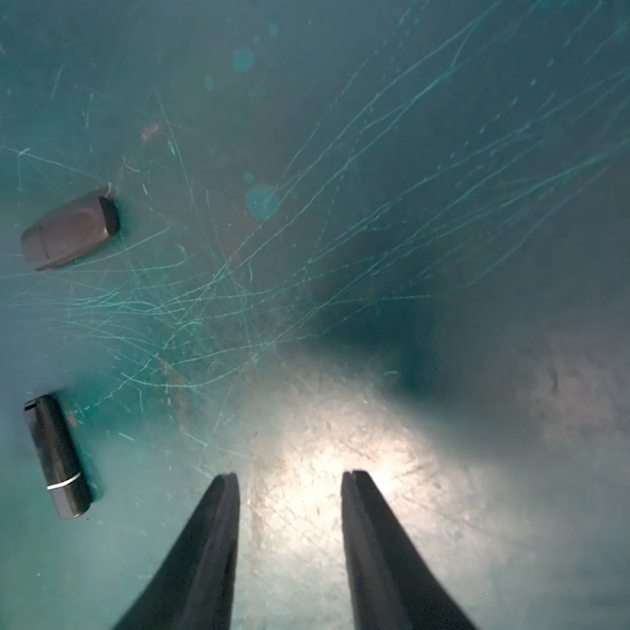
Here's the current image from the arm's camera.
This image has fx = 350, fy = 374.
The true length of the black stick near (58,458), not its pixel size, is 5.8 centimetres.
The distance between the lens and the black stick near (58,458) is 17.4 centimetres.
